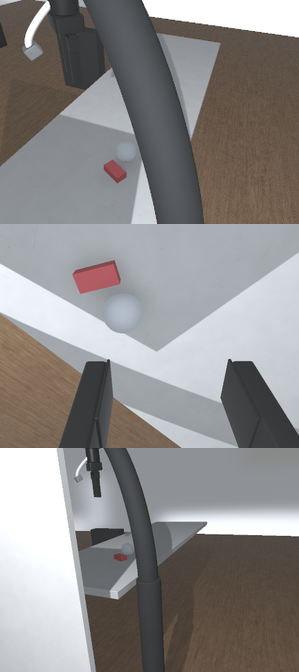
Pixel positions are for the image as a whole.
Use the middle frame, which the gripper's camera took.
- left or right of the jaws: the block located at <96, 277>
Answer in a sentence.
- The answer is left.
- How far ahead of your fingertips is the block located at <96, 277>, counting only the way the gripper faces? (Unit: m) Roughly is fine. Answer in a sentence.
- The block located at <96, 277> is 0.28 metres ahead.
